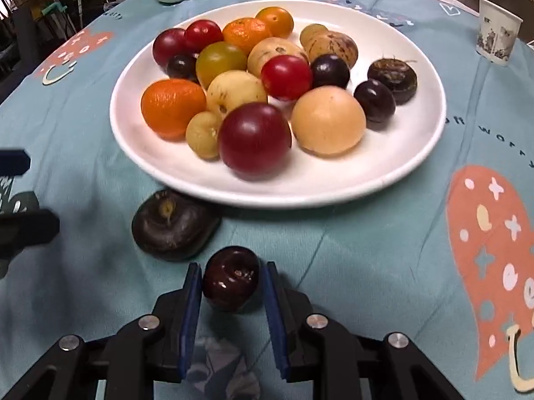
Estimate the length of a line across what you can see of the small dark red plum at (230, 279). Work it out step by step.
Real size: about 3.0 cm
Edge pixels: (228, 312), (233, 246)
Size in pixels = sqrt((233 - 228)^2 + (312 - 246)^2) = 66 px
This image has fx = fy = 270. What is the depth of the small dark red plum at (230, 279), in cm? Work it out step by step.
Distance from the camera = focal length * real size / size in pixels = 270 * 3.0 / 66 = 12.3 cm
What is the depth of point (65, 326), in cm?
13.4
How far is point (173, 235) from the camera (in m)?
0.135
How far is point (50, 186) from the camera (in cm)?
19.3
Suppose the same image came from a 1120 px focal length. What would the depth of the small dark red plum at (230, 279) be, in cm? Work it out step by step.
Distance from the camera = focal length * real size / size in pixels = 1120 * 3.0 / 66 = 50.9 cm
